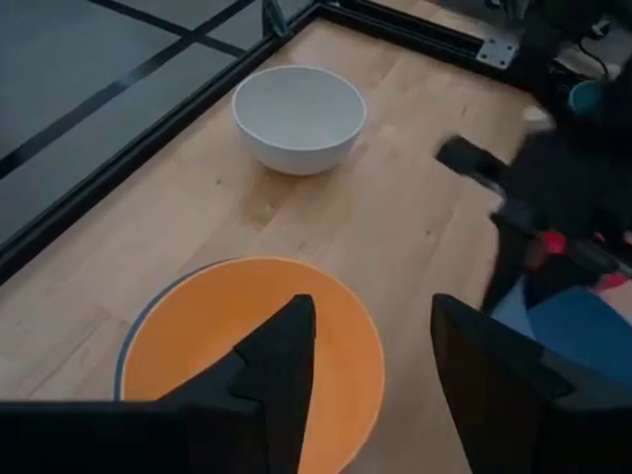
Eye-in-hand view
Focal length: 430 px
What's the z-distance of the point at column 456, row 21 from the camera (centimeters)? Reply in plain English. The point at column 456, row 21 lies at roughly 75.5cm from the camera.
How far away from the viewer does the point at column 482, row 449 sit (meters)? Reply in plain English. The point at column 482, row 449 is at a depth of 0.077m.
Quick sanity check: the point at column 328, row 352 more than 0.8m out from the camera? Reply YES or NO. NO.
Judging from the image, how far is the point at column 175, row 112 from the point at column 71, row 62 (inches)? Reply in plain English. The straight-line distance between the point at column 175, row 112 and the point at column 71, row 62 is 67.0in.
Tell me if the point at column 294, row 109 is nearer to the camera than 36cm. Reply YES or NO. NO.
